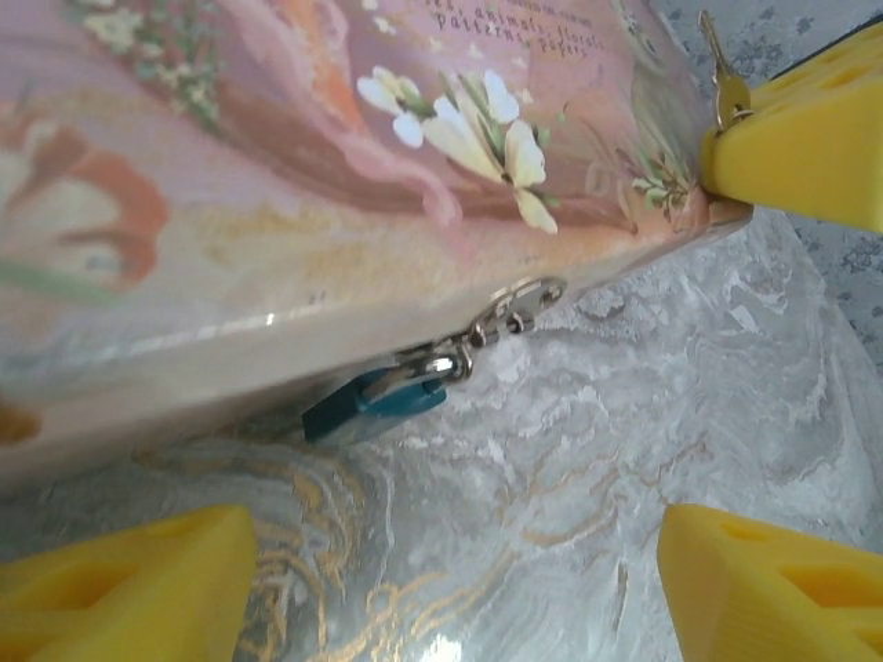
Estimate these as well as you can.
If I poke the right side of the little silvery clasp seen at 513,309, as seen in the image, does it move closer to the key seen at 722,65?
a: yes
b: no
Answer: b
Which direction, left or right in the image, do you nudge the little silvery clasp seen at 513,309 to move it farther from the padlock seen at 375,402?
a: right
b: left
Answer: a
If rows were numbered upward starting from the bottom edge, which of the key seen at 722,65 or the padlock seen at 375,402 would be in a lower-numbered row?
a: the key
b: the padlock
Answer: b
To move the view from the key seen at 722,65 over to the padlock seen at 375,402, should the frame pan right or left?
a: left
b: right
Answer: a
